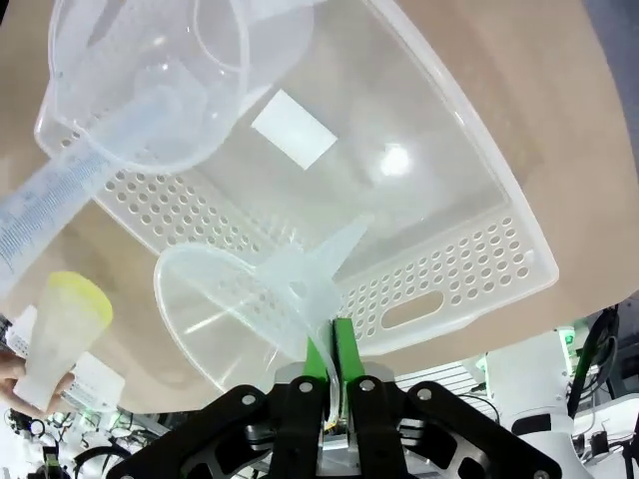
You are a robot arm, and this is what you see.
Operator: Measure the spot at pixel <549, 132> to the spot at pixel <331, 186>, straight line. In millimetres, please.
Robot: about 163 millimetres
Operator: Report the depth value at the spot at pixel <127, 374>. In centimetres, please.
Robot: about 64.2 centimetres
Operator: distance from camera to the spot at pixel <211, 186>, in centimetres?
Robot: about 28.6 centimetres
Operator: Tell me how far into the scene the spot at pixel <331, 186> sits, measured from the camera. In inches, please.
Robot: about 10.5 inches
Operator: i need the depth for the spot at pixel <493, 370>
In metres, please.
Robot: about 0.520 metres
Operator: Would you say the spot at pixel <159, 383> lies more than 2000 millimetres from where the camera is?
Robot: no
